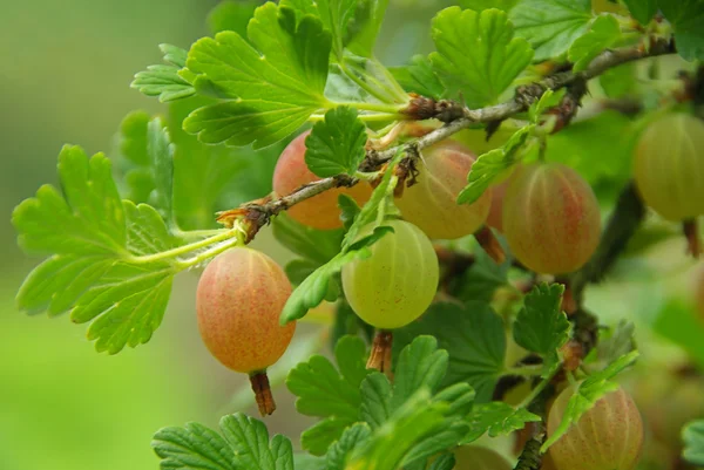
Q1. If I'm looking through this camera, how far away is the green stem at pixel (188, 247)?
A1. 7.0 inches

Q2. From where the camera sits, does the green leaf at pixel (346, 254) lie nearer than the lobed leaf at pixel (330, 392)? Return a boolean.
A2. true

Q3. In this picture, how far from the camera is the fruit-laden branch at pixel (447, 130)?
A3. 7.2 inches

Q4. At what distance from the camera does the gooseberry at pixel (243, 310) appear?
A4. 6.8 inches

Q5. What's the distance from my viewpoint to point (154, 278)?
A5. 7.1 inches

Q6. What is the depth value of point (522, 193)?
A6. 7.7 inches

